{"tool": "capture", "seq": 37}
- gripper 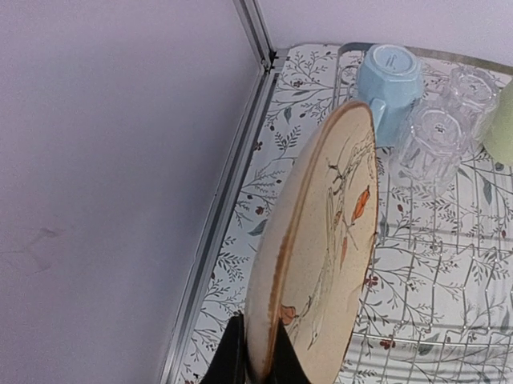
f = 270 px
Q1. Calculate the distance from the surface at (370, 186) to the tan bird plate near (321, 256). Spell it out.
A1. Three inches

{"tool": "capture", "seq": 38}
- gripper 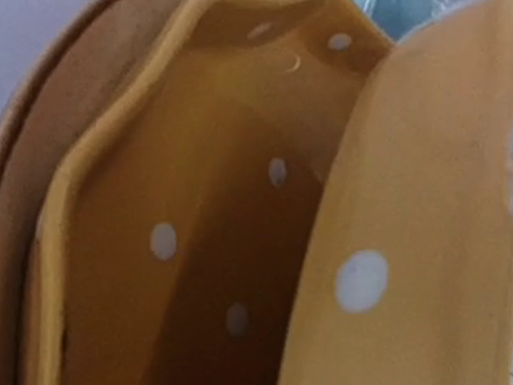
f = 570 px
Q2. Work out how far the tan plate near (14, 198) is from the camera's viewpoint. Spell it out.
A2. Three inches

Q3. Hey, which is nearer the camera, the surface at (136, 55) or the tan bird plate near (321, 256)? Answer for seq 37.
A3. The tan bird plate near (321, 256)

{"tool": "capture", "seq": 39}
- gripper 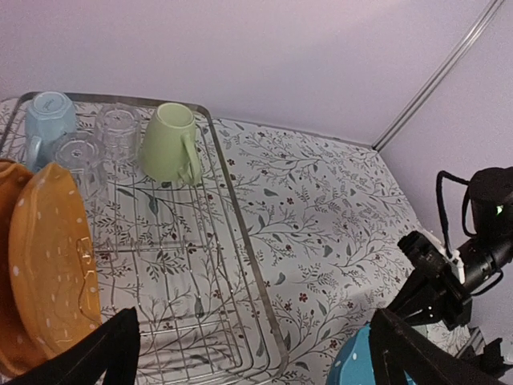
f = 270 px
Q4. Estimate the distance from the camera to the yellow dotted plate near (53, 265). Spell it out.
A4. Seven inches

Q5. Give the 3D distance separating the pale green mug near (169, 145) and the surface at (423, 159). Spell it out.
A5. Thirty-two inches

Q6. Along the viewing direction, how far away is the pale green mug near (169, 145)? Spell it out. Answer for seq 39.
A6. Fourteen inches

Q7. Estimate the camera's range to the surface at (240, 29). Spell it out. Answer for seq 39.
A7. Nineteen inches

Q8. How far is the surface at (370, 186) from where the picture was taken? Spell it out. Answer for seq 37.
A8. Eight inches

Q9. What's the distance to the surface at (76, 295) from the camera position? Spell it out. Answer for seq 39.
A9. Eight inches

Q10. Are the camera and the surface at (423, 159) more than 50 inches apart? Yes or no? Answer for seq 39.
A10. No

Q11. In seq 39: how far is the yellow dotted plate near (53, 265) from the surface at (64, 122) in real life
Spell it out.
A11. Seven inches

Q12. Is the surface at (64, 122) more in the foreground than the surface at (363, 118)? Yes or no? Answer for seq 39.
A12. Yes

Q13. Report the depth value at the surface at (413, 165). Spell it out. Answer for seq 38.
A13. Three inches

